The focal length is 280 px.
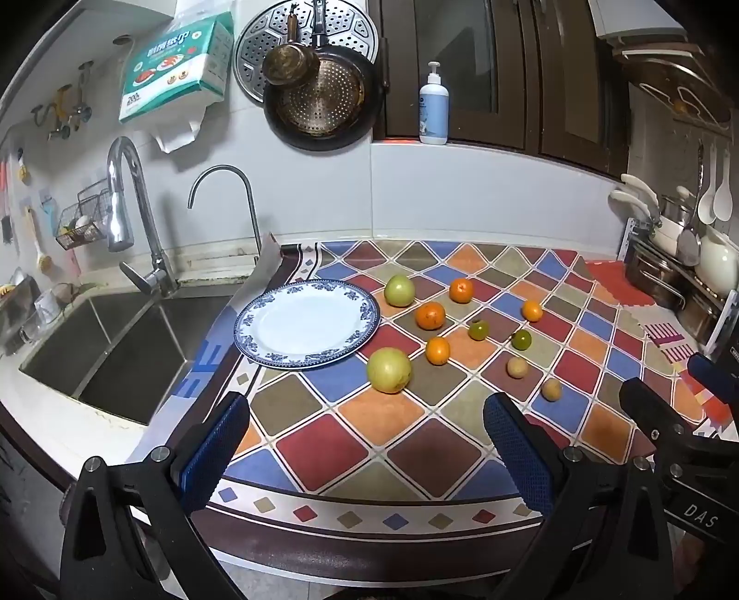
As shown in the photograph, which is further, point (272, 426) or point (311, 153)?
point (311, 153)

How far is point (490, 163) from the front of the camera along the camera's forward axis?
49.4 centimetres

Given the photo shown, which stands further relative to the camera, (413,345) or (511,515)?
(413,345)

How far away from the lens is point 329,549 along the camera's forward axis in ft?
0.547

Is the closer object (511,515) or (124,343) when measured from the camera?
(511,515)

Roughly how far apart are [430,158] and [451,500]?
56.2 centimetres

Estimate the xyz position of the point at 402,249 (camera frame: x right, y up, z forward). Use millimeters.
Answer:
(77, 135, 581)

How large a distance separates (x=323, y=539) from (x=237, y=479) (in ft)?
0.327

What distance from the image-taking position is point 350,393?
1.015 feet

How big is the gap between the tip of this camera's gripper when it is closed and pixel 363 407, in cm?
17.4

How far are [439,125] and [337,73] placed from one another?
22.5 cm

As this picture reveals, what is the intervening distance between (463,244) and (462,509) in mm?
510

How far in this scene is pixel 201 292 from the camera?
0.560 m

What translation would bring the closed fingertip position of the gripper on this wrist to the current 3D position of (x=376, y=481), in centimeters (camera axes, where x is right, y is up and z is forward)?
(0.9, -11.3, 9.0)

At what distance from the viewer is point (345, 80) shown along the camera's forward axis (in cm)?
37.4

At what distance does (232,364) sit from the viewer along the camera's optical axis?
351 mm

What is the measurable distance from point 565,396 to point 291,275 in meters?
0.518

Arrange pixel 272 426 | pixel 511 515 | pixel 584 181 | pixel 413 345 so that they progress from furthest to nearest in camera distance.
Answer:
1. pixel 584 181
2. pixel 413 345
3. pixel 272 426
4. pixel 511 515

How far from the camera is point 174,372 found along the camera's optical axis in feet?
1.190

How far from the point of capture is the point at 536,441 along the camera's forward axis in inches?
2.69

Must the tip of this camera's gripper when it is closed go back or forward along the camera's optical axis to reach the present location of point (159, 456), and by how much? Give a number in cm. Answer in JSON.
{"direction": "back", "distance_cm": 7.2}

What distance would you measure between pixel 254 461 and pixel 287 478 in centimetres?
3.9

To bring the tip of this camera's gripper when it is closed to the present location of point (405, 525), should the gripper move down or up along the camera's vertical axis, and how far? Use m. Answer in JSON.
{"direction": "down", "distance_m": 0.137}

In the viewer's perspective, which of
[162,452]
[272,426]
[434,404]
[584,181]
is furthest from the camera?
[584,181]

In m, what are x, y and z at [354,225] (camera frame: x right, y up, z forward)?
(-0.024, 0.191, 0.587)

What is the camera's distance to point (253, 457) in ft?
0.782

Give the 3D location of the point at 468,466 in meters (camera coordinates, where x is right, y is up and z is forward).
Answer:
(0.095, -0.142, 0.226)
